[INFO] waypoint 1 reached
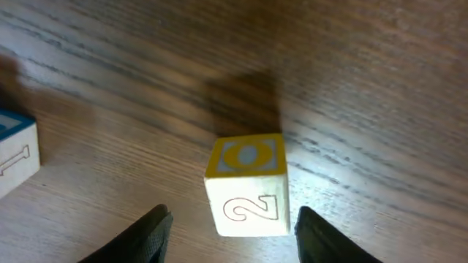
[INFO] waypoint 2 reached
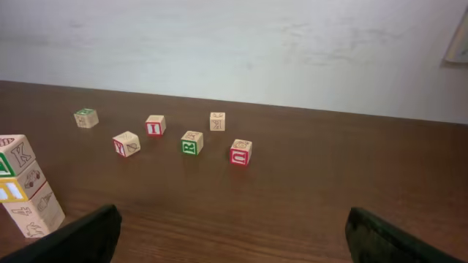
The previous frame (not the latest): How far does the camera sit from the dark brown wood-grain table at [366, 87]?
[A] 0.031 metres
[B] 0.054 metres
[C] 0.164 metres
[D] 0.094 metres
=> [D]
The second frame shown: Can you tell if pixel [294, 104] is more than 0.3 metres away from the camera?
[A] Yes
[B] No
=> [A]
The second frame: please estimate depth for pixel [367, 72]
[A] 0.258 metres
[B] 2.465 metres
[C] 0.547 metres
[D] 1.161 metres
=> [C]
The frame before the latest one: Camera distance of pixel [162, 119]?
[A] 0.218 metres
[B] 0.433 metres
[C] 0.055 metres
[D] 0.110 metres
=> [D]
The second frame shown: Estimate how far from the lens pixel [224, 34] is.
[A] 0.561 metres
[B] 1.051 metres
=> [A]
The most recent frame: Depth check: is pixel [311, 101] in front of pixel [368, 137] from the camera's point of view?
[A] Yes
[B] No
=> [B]
